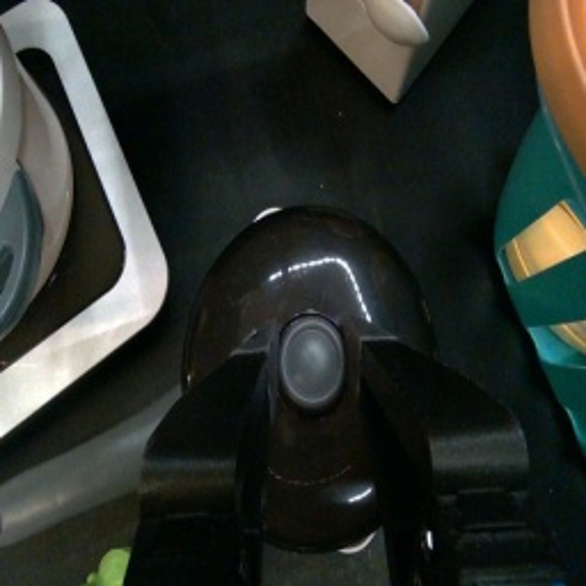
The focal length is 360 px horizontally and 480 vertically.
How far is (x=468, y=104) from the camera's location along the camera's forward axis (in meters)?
0.228

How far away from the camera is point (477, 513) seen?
6.9cm

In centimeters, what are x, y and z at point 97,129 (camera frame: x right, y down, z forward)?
(-10.0, -6.2, 18.1)

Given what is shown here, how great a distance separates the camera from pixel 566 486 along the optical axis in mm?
183

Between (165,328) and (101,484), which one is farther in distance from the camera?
(165,328)

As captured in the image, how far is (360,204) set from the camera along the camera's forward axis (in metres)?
0.212

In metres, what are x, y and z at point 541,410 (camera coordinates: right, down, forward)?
(0.132, 0.048, 0.190)

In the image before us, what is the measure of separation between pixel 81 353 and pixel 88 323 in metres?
0.010

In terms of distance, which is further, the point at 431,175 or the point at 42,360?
the point at 431,175

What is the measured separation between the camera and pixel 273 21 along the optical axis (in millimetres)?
238

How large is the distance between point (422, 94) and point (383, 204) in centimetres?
6.5

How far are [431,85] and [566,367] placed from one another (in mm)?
147

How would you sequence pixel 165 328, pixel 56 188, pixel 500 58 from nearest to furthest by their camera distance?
pixel 56 188 < pixel 165 328 < pixel 500 58

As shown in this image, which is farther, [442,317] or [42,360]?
[442,317]

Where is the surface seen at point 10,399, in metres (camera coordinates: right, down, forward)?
(-0.126, 0.036, 0.158)

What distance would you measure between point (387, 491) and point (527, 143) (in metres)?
0.129

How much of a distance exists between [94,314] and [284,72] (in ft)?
0.513

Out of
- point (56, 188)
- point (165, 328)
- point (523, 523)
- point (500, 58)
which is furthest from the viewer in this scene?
point (500, 58)

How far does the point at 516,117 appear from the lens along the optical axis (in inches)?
8.93

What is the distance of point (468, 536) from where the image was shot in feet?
0.217

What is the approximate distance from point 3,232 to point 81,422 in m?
0.090

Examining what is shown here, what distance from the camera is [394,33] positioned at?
131 mm

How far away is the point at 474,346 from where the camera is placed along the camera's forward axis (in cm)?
19.7
